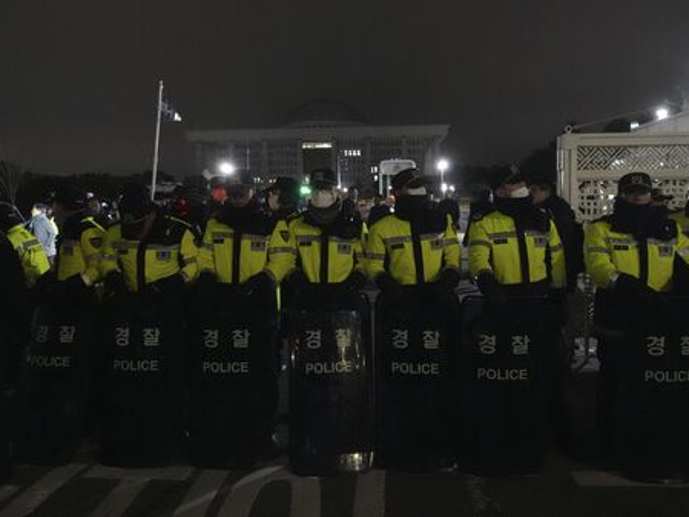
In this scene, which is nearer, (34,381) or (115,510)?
(115,510)

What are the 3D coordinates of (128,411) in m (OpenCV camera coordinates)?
(-1.54, 1.09, 5.58)

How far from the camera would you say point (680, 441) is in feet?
17.2

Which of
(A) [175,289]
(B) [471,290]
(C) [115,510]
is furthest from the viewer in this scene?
(B) [471,290]

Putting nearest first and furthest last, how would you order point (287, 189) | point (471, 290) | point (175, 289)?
point (175, 289), point (287, 189), point (471, 290)

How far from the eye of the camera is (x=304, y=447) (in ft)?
17.7

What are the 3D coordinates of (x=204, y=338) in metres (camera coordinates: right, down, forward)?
(-0.98, 0.56, 5.52)

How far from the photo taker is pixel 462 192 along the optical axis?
77748 millimetres

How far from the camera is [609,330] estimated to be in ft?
17.9

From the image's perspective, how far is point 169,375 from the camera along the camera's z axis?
5.68 m

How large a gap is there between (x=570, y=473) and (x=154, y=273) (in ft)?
10.7

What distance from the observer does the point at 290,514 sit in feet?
15.7

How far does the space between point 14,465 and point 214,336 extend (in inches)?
70.6

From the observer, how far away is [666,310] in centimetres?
517

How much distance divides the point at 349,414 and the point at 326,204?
1.50 m

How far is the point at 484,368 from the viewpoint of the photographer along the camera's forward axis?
535 cm

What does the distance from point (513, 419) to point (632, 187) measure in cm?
180

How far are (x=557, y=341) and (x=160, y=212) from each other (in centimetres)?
307

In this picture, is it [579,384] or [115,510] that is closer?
[115,510]

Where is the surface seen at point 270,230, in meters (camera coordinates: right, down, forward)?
(-0.55, -0.21, 5.93)

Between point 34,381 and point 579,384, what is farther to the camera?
point 579,384

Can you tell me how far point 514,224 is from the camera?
563 cm

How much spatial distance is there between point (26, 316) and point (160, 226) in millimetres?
1129
